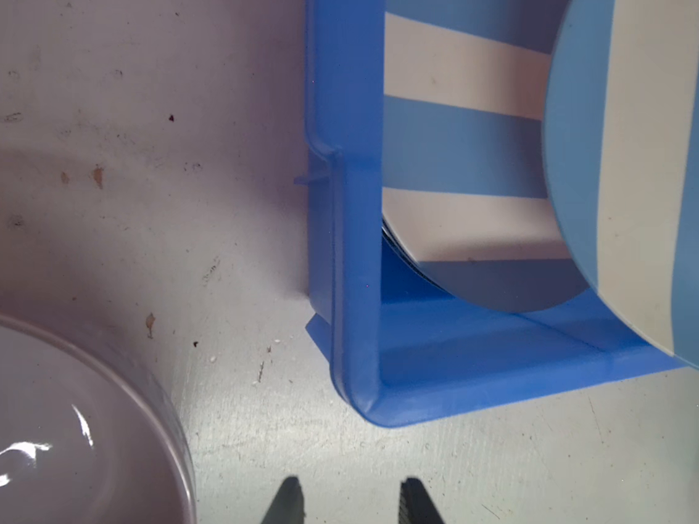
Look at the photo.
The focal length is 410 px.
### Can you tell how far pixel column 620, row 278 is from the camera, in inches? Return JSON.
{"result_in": 6.5}

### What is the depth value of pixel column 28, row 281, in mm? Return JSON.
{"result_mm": 172}

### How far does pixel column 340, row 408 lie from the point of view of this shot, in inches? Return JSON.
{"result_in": 9.0}

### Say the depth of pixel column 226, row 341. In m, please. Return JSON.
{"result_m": 0.203}

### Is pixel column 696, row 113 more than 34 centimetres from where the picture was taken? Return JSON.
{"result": false}

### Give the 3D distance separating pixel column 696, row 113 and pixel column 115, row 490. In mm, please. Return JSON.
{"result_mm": 283}

